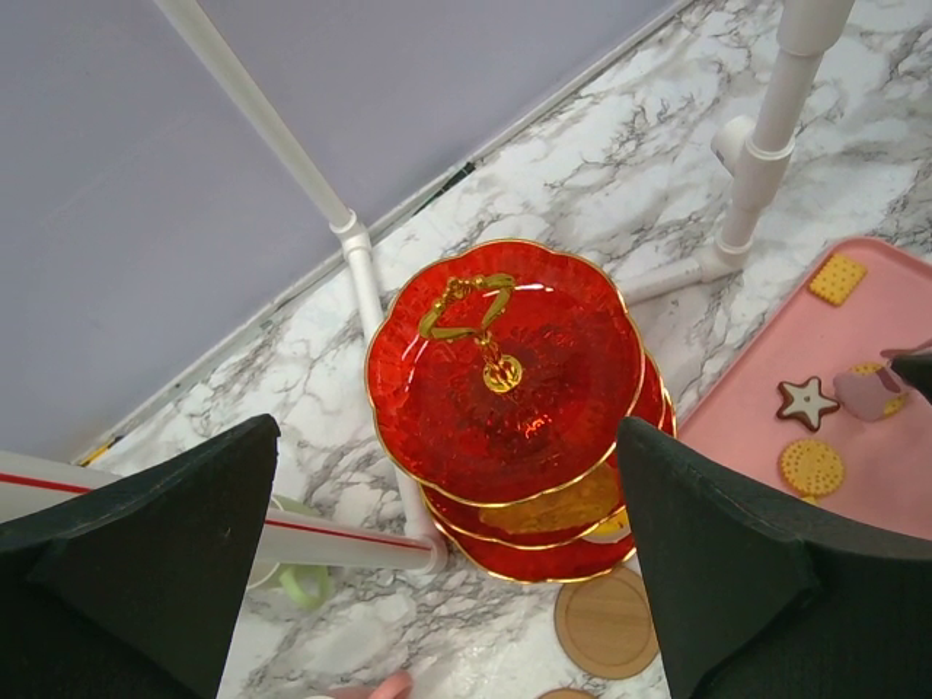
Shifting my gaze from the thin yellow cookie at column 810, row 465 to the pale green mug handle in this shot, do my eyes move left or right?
Left.
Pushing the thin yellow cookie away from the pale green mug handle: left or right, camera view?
Right.
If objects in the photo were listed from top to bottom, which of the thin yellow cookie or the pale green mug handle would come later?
The pale green mug handle.
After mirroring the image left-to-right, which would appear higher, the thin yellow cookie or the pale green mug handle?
The thin yellow cookie.
